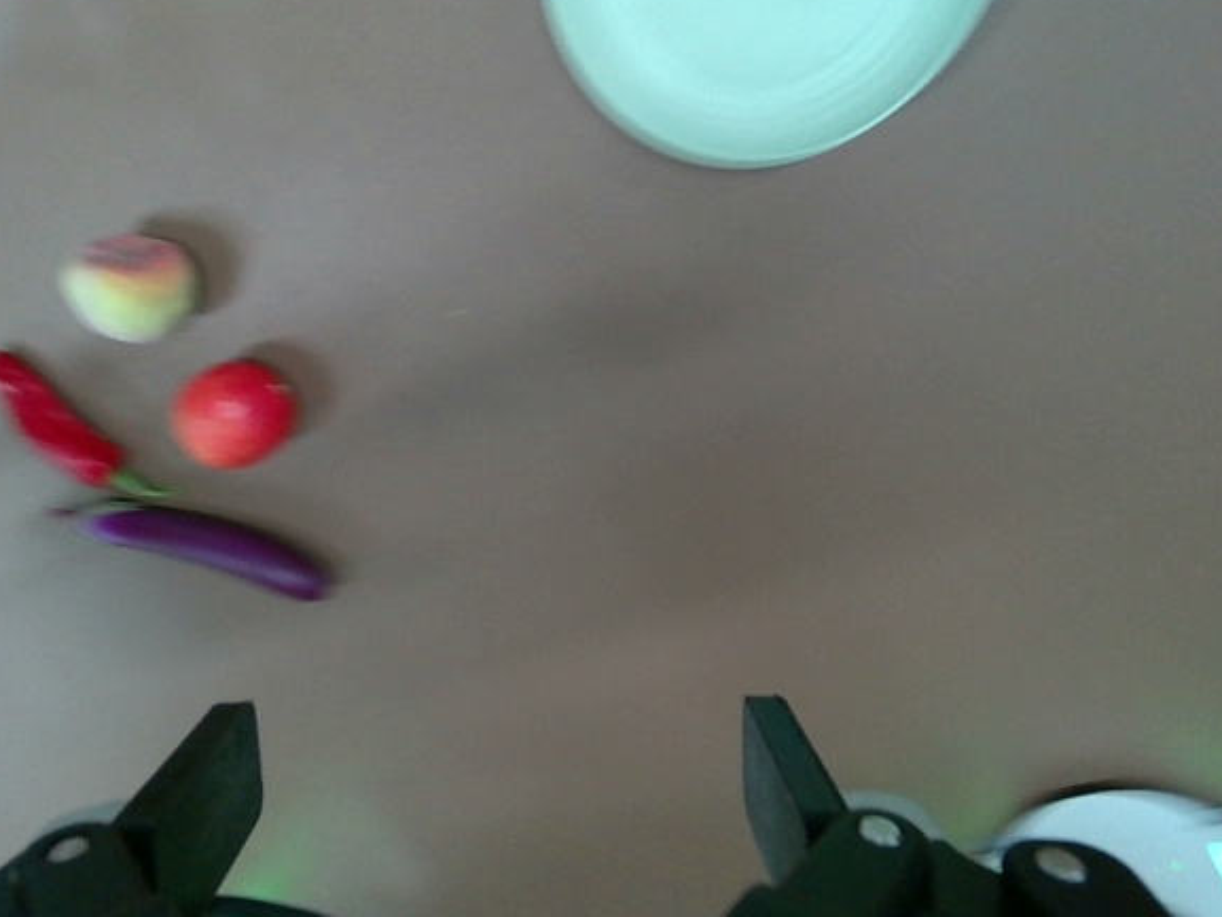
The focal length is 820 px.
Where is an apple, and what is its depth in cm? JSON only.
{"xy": [236, 416], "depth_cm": 55.8}
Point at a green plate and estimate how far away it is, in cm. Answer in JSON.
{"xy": [774, 18], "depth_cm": 43.1}
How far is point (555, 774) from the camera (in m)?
0.712
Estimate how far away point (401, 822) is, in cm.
79.1
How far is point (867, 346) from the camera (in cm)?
49.7
